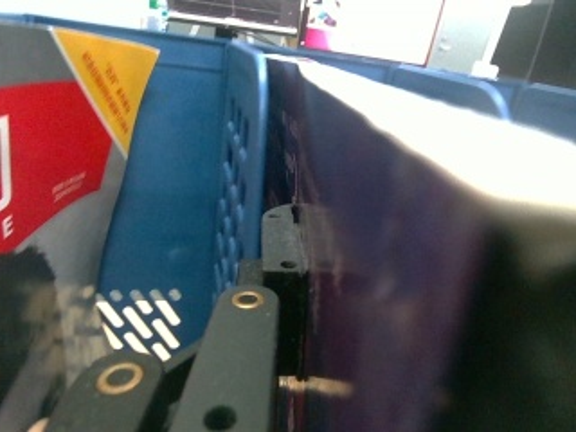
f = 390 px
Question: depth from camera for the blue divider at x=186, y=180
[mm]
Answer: About 194 millimeters.

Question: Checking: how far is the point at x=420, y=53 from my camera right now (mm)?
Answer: About 1794 millimeters.

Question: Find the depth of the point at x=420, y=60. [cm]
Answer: About 180.8 centimeters.

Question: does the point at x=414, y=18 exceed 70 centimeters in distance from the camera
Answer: Yes.

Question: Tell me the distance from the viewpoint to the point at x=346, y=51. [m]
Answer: About 1.737 meters.

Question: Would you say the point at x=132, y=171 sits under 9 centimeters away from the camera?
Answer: No.

